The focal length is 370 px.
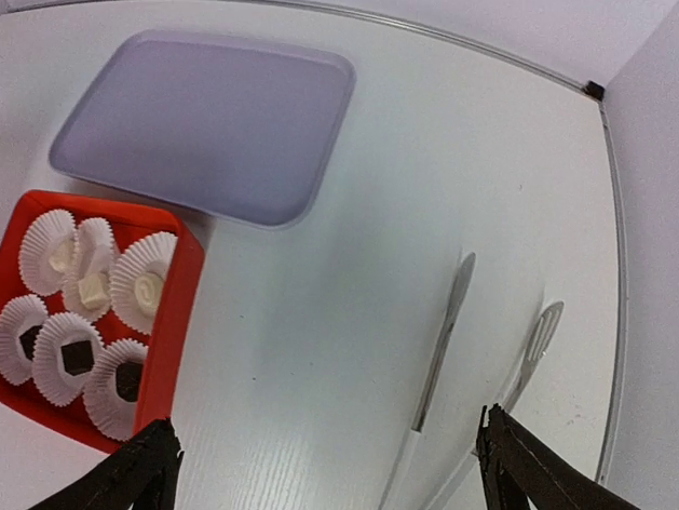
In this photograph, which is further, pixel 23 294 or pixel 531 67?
pixel 531 67

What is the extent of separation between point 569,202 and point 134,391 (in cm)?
45.2

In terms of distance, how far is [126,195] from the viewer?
1.034 feet

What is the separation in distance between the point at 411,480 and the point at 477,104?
384 millimetres

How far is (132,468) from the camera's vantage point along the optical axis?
0.224ft

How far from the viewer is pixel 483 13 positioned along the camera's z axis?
40.3 centimetres

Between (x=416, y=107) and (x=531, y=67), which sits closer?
(x=416, y=107)

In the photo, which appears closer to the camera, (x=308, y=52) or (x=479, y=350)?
(x=479, y=350)

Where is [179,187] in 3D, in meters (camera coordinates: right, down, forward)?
(-0.147, -0.062, 0.317)

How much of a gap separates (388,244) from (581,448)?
10.76 inches

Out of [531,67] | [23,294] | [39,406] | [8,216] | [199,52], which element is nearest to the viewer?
[39,406]

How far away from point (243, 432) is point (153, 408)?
72 mm

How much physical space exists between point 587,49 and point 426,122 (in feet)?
1.005

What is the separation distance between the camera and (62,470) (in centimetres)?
22.8

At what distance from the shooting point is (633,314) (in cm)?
30.4

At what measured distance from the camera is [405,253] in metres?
0.315

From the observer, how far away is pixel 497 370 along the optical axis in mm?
288

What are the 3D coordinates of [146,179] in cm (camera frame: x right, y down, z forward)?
(-18.5, -7.2, 31.8)

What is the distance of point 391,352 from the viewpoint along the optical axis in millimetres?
288

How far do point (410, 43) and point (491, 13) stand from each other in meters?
0.133

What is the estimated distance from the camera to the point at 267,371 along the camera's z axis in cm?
27.7

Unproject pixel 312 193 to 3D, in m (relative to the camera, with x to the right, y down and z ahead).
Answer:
(-0.023, -0.053, 0.317)

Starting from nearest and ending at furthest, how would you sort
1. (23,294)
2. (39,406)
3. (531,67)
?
(39,406)
(23,294)
(531,67)
